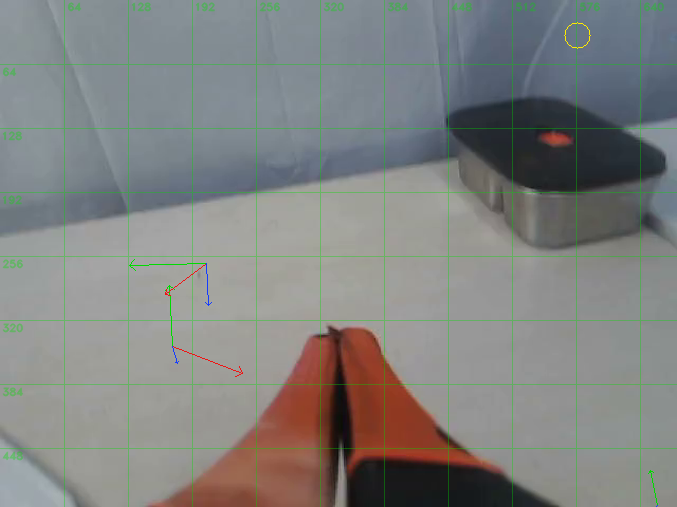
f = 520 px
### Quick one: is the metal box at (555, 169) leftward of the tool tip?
Nope

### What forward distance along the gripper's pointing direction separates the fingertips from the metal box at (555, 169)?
37.8 cm

